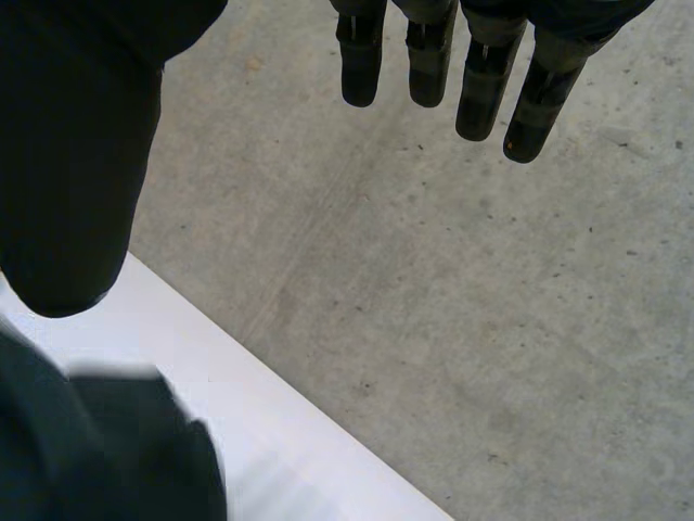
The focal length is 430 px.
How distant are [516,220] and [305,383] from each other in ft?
1.33

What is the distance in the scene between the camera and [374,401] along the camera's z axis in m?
0.65

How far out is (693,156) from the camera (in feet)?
1.80

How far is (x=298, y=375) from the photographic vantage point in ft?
2.26

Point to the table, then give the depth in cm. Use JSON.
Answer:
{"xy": [283, 435], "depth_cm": 54.6}

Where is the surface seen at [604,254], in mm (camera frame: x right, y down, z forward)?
(353, -3, 574)

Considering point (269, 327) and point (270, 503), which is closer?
point (270, 503)

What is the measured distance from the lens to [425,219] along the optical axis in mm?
644

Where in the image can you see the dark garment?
(99,457)

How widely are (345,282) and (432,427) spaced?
25.0 cm

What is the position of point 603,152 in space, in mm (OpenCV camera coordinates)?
(356, -143, 580)

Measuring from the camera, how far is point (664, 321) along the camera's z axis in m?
0.55

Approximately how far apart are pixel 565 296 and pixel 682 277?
0.464ft

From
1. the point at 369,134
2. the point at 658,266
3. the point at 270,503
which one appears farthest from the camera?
the point at 369,134

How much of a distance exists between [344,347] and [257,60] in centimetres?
51.0

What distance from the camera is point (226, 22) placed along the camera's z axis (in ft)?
2.48

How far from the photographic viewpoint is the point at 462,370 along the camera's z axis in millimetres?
619

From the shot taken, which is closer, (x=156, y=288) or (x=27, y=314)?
(x=27, y=314)

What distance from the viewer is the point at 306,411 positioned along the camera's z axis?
64.0cm
